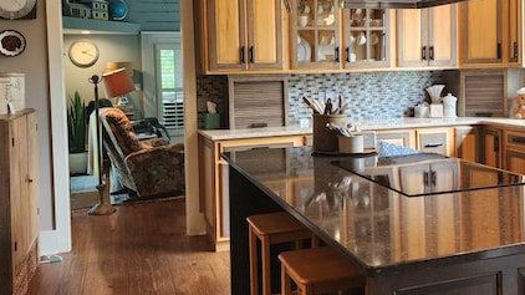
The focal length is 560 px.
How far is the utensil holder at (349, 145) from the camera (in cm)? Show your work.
Endpoints: (338, 144), (364, 144)
Physical size ≈ 13.8 cm
Size in the image = 364 − 338 = 26 px
Distance from the camera = focal length × physical size / size in the image = 560 × 13.8 / 26 = 297.2 cm
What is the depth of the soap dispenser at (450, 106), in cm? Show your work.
Endpoints: (449, 93), (449, 118)
Physical size ≈ 22.4 cm
Size in the image = 118 − 93 = 25 px
Distance from the camera = focal length × physical size / size in the image = 560 × 22.4 / 25 = 501.8 cm
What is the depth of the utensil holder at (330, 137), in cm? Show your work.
Endpoints: (329, 114), (329, 153)
Physical size ≈ 20.9 cm
Size in the image = 153 − 114 = 39 px
Distance from the camera = focal length × physical size / size in the image = 560 × 20.9 / 39 = 300.1 cm
